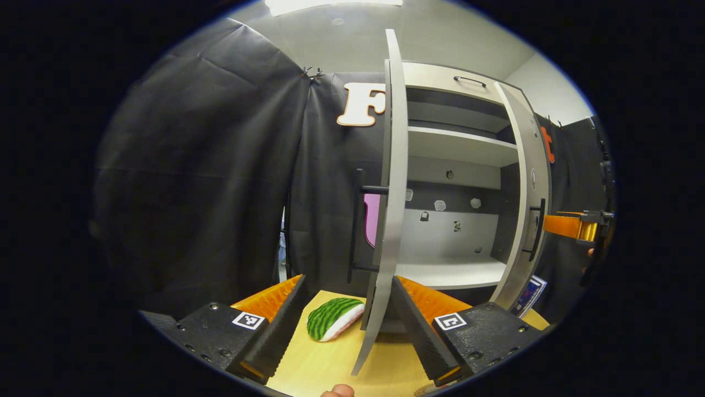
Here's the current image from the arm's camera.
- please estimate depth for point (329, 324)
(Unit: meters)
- It's about 0.430 m away.
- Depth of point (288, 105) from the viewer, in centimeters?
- Depth: 61.1 cm.
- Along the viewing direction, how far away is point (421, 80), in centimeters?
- Point (421, 80) sits about 36.7 cm away.
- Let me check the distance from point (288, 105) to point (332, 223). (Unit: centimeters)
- ~61.2 cm
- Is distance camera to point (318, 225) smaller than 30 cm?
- No
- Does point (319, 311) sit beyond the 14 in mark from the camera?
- Yes
